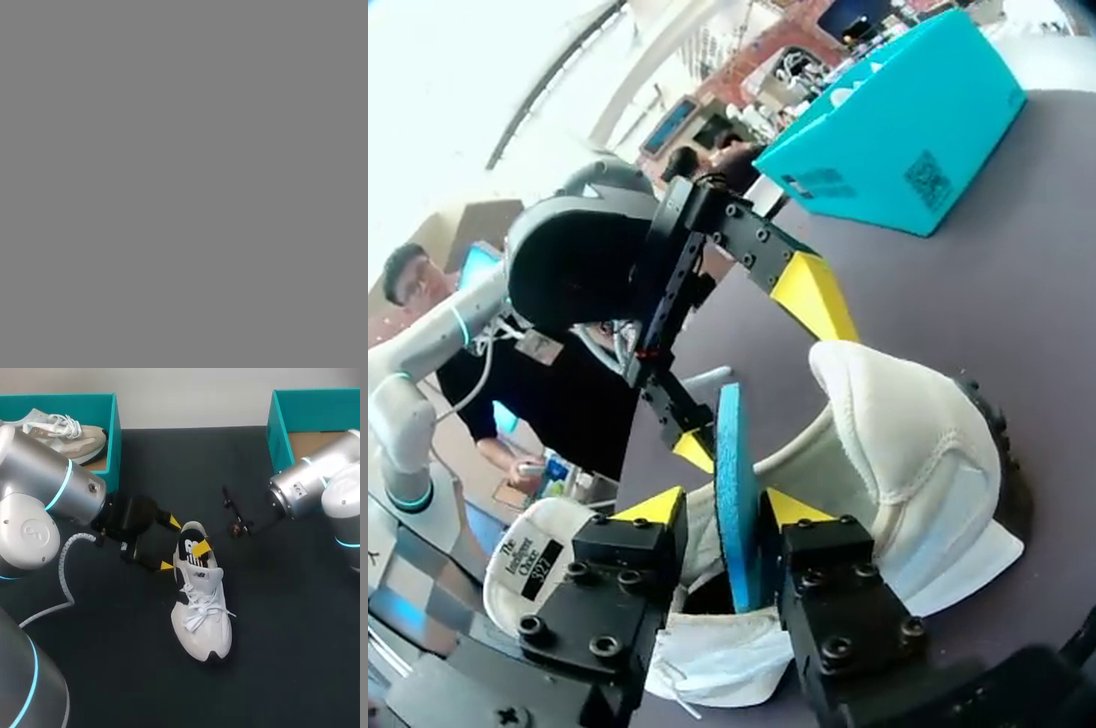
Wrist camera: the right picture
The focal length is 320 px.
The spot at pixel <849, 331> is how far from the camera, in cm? The depth is 10.7cm.
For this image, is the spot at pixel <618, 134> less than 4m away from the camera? No
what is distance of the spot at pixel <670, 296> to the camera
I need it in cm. It's about 17.0cm away.
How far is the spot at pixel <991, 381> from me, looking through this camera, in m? Somewhere near 0.137m.
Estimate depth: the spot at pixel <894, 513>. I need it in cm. I'd estimate 6.8cm.
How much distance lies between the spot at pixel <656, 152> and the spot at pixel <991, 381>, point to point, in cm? 712.5cm
